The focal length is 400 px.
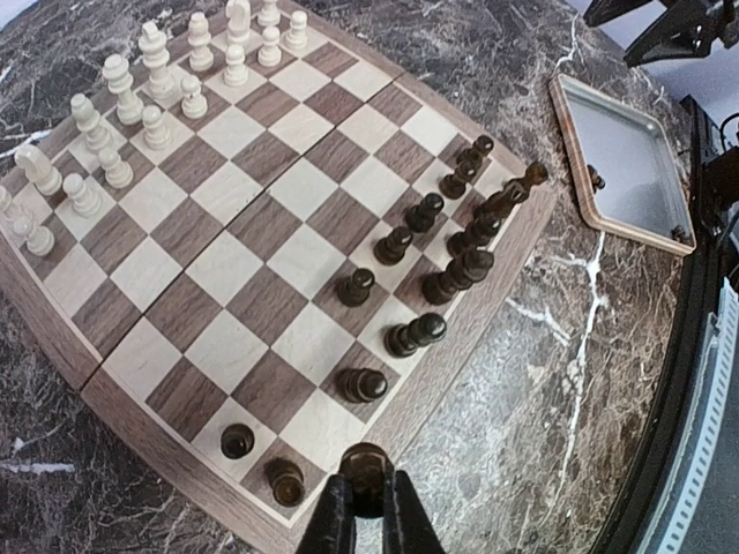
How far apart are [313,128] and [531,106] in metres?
0.22

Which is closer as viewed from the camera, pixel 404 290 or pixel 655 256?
pixel 404 290

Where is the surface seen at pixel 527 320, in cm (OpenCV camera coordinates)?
(11.2, 2.8, 24.9)

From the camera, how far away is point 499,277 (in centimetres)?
22.5

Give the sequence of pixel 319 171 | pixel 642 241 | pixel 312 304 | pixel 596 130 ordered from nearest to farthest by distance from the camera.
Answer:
pixel 312 304, pixel 319 171, pixel 642 241, pixel 596 130

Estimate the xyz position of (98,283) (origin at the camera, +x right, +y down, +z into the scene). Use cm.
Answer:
(-13.4, 0.2, 17.4)

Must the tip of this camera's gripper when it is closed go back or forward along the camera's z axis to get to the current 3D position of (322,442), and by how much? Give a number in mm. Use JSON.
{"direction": "forward", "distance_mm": 85}

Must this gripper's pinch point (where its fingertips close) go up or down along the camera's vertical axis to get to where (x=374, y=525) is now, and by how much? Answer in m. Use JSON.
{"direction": "down", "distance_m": 0.084}

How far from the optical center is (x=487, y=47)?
13.04 inches

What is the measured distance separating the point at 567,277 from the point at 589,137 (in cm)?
16.3

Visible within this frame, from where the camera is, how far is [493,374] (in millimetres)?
233

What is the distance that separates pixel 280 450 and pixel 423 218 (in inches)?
5.49

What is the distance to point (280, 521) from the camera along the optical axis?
0.16 m

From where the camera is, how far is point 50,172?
0.17 metres

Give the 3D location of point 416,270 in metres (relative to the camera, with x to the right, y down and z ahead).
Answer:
(0.031, -0.004, 0.214)

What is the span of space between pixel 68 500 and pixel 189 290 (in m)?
0.15

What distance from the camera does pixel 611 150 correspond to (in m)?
0.33

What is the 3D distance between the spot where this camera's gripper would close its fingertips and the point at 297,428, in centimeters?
9.2

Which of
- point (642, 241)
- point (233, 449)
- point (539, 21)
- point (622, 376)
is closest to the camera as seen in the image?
point (233, 449)

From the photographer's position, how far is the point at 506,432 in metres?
0.22

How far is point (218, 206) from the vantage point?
0.655ft

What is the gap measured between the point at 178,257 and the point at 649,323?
14.04 inches

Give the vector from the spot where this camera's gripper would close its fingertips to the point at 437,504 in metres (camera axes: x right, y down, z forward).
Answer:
(0.042, 0.078, 0.110)

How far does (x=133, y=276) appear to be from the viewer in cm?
17.9

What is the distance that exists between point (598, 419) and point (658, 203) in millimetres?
242

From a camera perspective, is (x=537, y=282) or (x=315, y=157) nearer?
(x=315, y=157)

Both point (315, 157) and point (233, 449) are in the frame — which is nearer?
point (233, 449)
